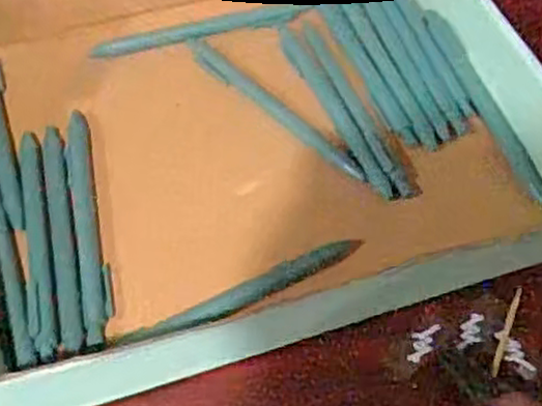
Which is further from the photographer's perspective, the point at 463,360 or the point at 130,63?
the point at 130,63

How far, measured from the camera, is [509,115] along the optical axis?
0.410m

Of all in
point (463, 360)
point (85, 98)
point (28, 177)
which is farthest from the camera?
point (85, 98)

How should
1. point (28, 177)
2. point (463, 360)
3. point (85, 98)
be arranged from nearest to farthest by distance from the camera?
point (463, 360) → point (28, 177) → point (85, 98)

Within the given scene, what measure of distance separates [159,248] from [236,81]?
0.119m

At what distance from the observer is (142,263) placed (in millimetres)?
371

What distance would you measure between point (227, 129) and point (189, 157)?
28mm

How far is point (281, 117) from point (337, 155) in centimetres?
4.3

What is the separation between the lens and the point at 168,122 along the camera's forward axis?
1.387 feet

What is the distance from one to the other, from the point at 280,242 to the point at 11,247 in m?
0.134

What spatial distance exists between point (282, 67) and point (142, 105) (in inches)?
3.35

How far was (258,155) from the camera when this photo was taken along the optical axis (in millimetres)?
409

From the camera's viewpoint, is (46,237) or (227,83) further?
(227,83)

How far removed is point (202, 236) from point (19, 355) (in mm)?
105

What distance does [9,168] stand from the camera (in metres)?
0.397

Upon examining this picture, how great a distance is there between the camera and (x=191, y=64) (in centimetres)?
44.9

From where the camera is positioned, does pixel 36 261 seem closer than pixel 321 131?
Yes

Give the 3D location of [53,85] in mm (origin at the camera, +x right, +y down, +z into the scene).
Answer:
(-129, -70, 440)

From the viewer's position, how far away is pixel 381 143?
40.4 centimetres

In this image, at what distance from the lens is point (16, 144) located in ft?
1.340

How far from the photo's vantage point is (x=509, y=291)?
363mm

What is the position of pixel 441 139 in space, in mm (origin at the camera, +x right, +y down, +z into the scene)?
(94, -35, 406)

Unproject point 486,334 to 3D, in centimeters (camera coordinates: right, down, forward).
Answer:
(10.3, 6.3, 35.5)
